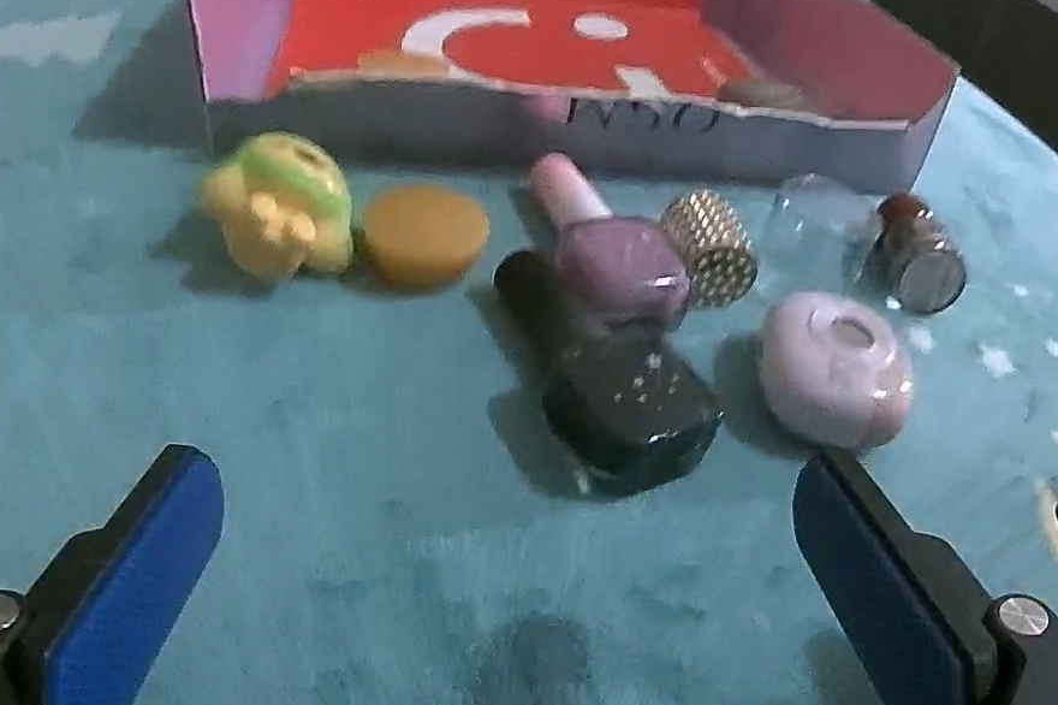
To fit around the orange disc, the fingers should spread 1.5 inches.
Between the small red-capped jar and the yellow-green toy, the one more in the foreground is the yellow-green toy.
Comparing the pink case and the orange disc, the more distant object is the orange disc.
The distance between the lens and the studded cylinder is 8.6 inches.
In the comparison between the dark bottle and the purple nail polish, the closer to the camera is the dark bottle.
